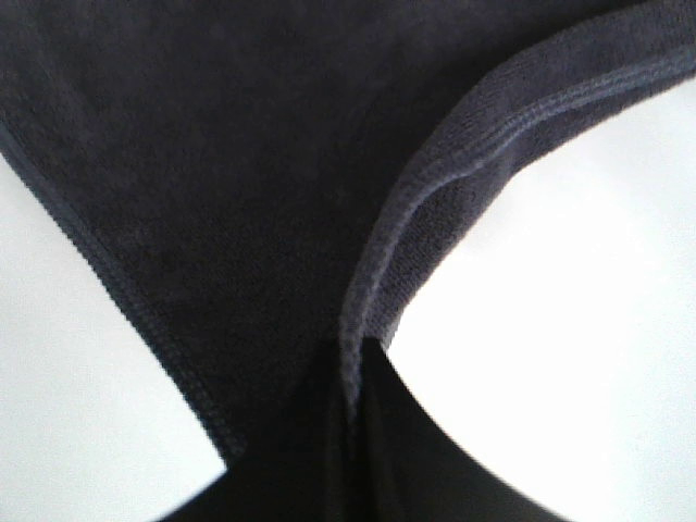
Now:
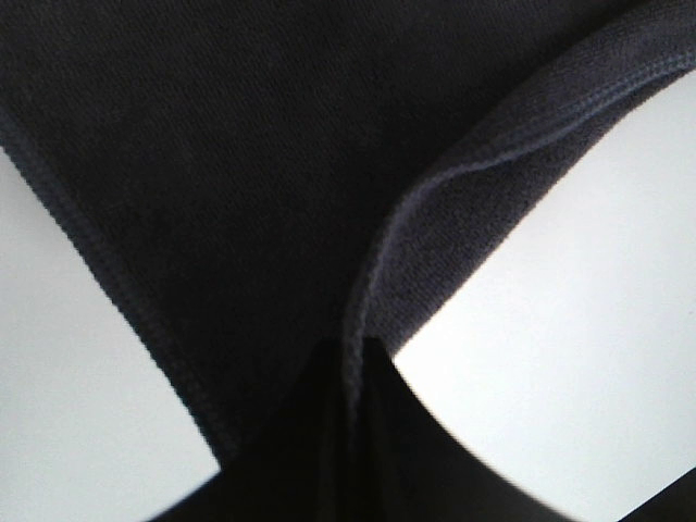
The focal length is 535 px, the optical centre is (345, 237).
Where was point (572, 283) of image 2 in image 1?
[537, 425]
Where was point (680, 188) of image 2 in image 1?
[615, 347]
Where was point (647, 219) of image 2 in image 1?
[592, 372]
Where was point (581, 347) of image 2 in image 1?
[551, 481]
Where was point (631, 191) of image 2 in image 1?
[576, 351]
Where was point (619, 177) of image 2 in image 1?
[564, 340]
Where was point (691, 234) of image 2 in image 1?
[630, 383]
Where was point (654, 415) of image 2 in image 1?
out of view
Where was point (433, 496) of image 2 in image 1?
on the gripper
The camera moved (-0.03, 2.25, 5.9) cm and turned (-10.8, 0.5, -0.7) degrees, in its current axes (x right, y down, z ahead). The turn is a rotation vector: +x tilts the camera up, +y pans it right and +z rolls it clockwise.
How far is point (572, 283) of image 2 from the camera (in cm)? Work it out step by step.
Same point in image 1: (537, 425)
Lens distortion: small
With the camera's turn undone = (537, 425) rotated by (10.8, -0.5, 0.7) degrees = (521, 319)
Parallax in x = 521 - 572 = -51 px
Pixels from centre = 521 - 345 = 176 px
Depth = (focal length × move right - pixels from centre × move ahead) / parallax = (535 × (-0.03) - 176 × 5.9) / (-51) = (-16.05 - 1038.4) / (-51) = -1054.45 / (-51) = 20.7 cm
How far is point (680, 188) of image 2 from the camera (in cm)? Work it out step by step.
Same point in image 1: (615, 347)
Lens distortion: small
With the camera's turn undone = (615, 347) rotated by (10.8, -0.5, 0.7) degrees = (603, 248)
Parallax in x = 603 - 680 = -77 px
Pixels from centre = 603 - 345 = 258 px
Depth = (focal length × move right - pixels from centre × move ahead) / parallax = (535 × (-0.03) - 258 × 5.9) / (-77) = (-16.05 - 1522.2) / (-77) = -1538.25 / (-77) = 20.0 cm
